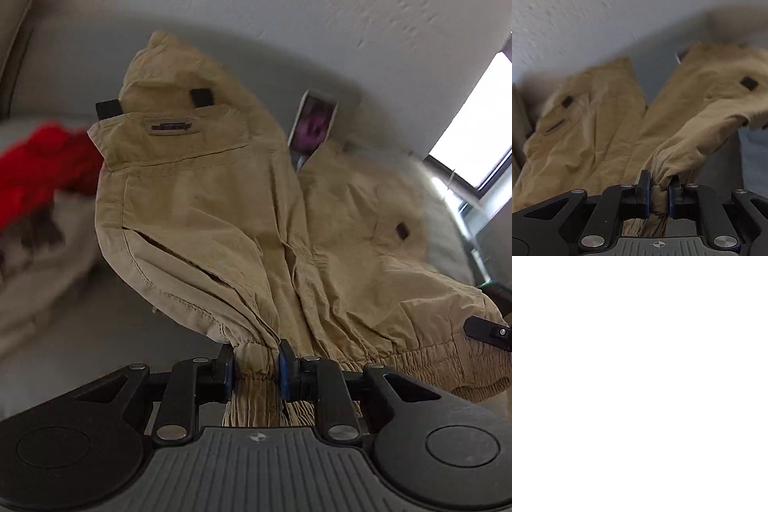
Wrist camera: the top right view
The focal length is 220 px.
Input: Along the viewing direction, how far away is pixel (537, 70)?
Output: About 0.91m.
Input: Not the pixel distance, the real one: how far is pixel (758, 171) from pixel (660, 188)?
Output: Looks like 0.34m.
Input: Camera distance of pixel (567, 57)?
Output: 0.86m or so.
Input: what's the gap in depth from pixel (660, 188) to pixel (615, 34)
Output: 0.66m, approximately.
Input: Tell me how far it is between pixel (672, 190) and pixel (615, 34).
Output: I get 0.77m.
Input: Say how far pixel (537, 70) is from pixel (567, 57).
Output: They're about 0.18m apart.
